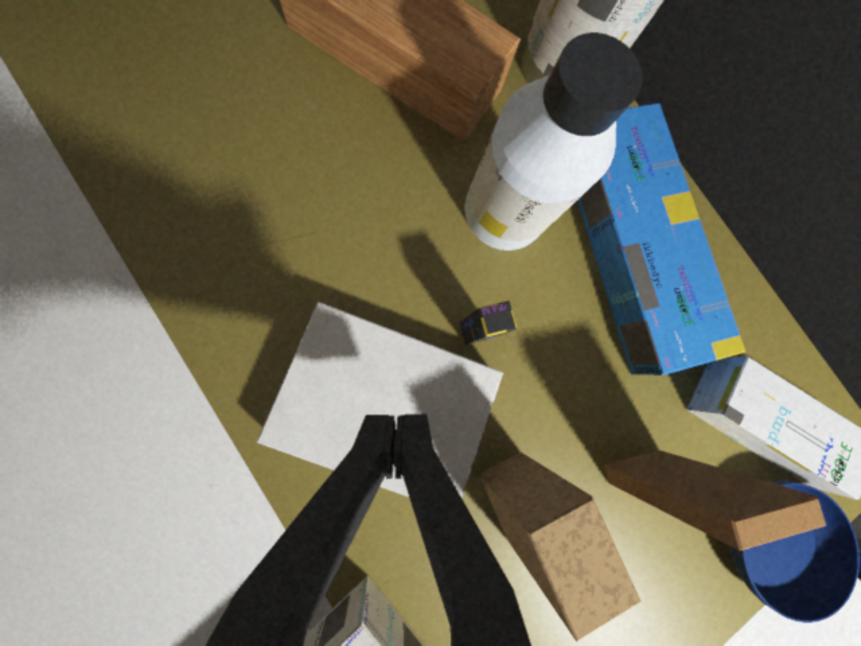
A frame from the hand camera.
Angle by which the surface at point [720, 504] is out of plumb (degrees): 0°
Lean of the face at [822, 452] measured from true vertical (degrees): 90°
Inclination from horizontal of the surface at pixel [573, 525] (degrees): 0°
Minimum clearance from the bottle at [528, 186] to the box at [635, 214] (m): 0.02 m
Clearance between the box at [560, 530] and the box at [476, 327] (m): 0.07 m
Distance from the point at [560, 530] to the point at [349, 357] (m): 0.12 m
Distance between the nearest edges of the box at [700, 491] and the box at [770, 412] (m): 0.03 m
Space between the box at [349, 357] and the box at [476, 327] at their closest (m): 0.01 m
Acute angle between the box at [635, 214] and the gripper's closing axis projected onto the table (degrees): 76°
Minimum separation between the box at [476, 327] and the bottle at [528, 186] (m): 0.04 m
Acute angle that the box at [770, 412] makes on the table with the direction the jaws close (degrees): 32°
